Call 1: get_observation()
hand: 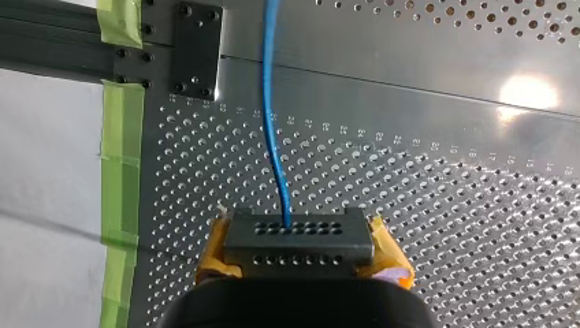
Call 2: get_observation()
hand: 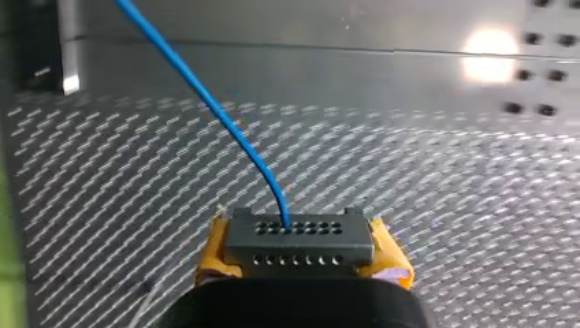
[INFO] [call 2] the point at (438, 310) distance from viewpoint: 45.0 centimetres.
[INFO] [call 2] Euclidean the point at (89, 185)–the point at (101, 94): 9.7 centimetres.
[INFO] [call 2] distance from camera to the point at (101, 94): 39.7 centimetres.
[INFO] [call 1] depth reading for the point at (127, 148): 50.2 centimetres.
